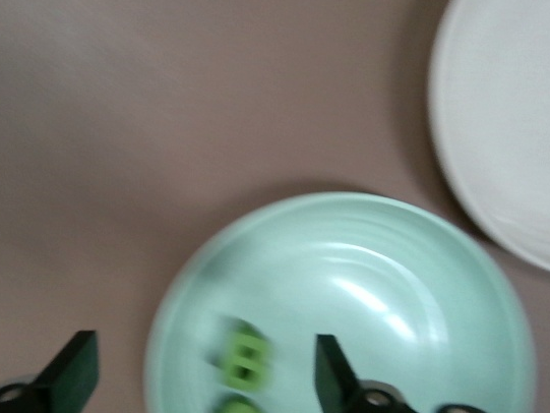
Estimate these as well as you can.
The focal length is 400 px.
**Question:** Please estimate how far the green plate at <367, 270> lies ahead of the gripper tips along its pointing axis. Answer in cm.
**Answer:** 6.1cm

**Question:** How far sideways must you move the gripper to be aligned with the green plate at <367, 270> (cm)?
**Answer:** 8.7cm to the right

